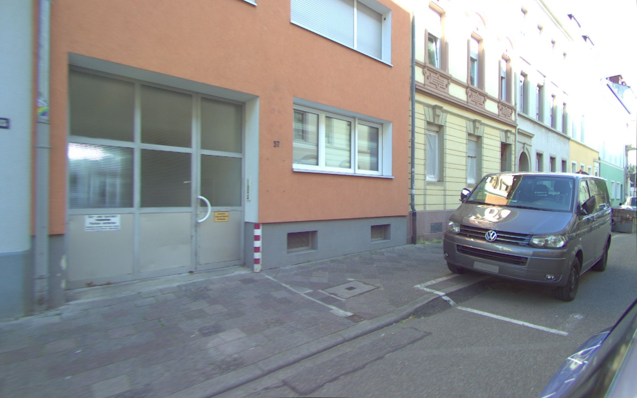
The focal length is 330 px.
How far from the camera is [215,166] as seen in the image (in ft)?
24.5

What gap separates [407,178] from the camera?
885cm

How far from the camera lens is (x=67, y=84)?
4.14 meters

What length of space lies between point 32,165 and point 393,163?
708 centimetres

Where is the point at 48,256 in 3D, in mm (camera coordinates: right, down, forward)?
(-3180, 707, 3938)

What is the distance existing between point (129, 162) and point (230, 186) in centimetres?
213

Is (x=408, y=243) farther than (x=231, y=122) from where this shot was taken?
Yes

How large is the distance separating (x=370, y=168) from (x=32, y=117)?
652 cm

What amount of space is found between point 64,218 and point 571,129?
81.1 feet

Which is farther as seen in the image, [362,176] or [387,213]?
[387,213]

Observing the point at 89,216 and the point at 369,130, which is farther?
the point at 369,130

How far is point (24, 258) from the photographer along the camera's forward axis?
3.86 meters

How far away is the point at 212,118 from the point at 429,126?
6.41 m

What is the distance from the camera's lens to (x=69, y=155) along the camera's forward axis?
4.49 meters

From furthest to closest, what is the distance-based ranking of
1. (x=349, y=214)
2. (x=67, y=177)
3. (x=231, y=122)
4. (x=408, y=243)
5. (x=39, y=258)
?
(x=408, y=243)
(x=349, y=214)
(x=231, y=122)
(x=67, y=177)
(x=39, y=258)

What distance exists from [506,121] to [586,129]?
14793 millimetres

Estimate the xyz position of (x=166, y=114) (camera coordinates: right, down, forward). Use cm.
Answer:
(-383, -201, 856)

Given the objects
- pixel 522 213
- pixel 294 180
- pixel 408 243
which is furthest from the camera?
pixel 408 243

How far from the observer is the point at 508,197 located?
22.4 ft

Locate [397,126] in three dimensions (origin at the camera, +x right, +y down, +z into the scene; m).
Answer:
(2.16, -1.72, 8.56)

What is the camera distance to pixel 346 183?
7346mm

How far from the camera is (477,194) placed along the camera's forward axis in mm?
6297

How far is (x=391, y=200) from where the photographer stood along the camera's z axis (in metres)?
8.41
